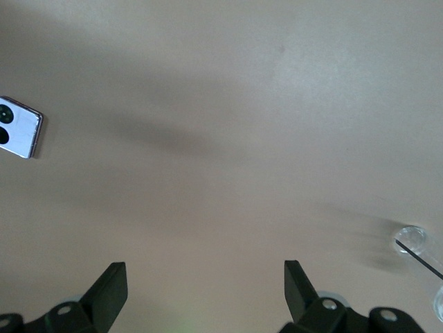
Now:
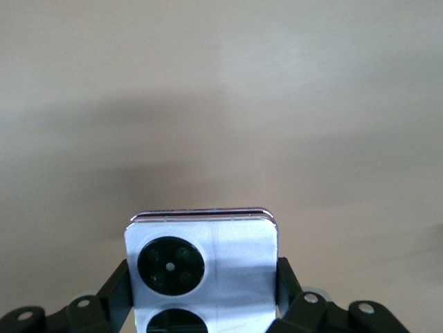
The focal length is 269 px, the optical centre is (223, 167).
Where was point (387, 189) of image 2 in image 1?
[366, 176]
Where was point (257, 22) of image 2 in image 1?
[333, 11]
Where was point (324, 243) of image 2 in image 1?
[305, 196]
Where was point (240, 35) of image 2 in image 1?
[317, 15]
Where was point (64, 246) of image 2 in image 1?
[121, 112]
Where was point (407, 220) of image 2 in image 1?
[369, 206]
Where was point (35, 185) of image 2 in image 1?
[124, 57]
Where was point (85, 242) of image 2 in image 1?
[138, 116]
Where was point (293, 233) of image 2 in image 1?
[286, 178]
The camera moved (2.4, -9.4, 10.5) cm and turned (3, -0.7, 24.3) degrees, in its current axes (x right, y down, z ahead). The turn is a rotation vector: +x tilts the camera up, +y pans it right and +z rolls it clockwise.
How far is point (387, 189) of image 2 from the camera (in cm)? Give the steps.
In image 1: (366, 176)
Lens distortion: small
Corrected for the turn = (366, 176) rotated by (-3, 0.7, -24.3) degrees = (364, 129)
Disparity in y = 129 - 189 = -60 px
Pixels from centre = 129 - 167 = -38 px
Depth = (focal length * move down - pixels from centre * move ahead) / disparity = (269 * (-9.4) - (-38) * 10.5) / (-60) = (-2528.6 - (-399)) / (-60) = -2129.6 / (-60) = 35.5 cm
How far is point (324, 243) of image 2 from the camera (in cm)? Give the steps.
In image 1: (305, 196)
Lens distortion: small
Corrected for the turn = (305, 196) rotated by (-3, 0.7, -24.3) degrees = (316, 173)
Disparity in y = 173 - 243 = -70 px
Pixels from centre = 173 - 167 = 6 px
Depth = (focal length * move down - pixels from centre * move ahead) / disparity = (269 * (-9.4) - 6 * 10.5) / (-70) = (-2528.6 - 63) / (-70) = -2591.6 / (-70) = 37.0 cm
